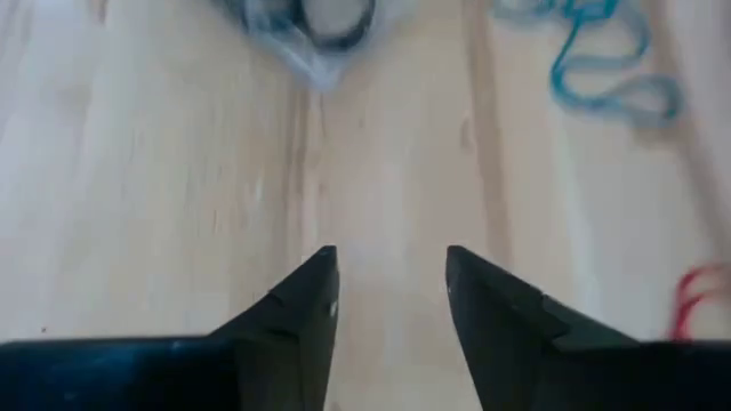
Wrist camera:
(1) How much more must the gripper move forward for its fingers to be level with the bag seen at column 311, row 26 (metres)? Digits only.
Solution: 0.153
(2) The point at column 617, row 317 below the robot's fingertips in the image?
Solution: yes
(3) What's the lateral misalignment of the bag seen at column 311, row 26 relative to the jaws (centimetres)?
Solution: 4.4 to the left
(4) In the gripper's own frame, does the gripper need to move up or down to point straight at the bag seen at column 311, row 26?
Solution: up
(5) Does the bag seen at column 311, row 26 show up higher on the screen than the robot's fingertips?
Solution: yes
